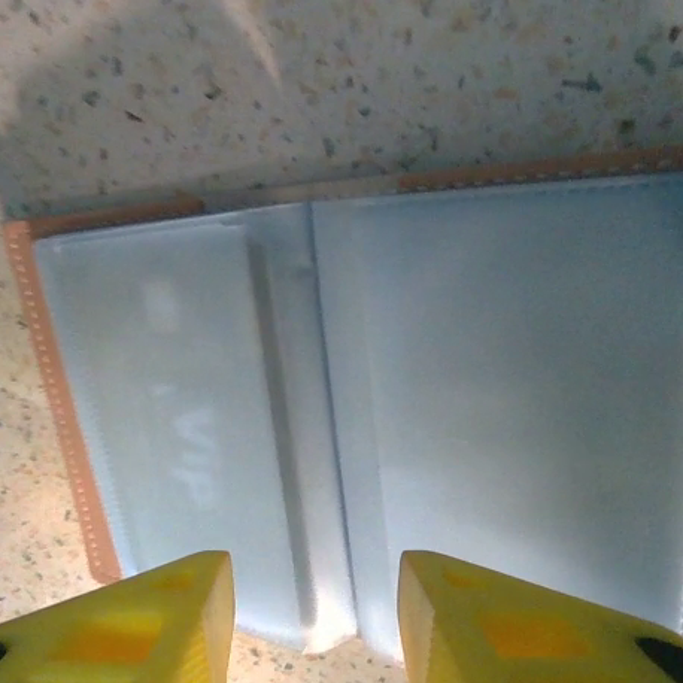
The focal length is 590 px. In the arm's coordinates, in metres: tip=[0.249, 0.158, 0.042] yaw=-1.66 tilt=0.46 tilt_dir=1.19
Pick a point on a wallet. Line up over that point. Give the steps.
Wallet: pixel (530, 388)
Spot straight below the gripper: (386, 477)
Offset right in the picture ≈ 0.026 m
Offset up in the picture ≈ 0.024 m
Picture right, in the arm's axes = (cos(yaw), sin(yaw)) = (cos(-1.66), sin(-1.66)) = (-0.089, -0.996)
Picture up, in the arm's axes = (-sin(yaw), cos(yaw)) = (0.996, -0.089)
Move = offset right × picture right + offset up × picture up = 0.026 × (-0.089, -0.996) + 0.024 × (0.996, -0.089) = (0.022, -0.028) m
Goal = tip + move = (0.249, 0.158) + (0.022, -0.028) = (0.271, 0.130) m
Distance to move = √(0.022² + (-0.028)²) = 0.036 m
Already lined up (within 0.02 m)? 0.036 ≥ 0.02, so no
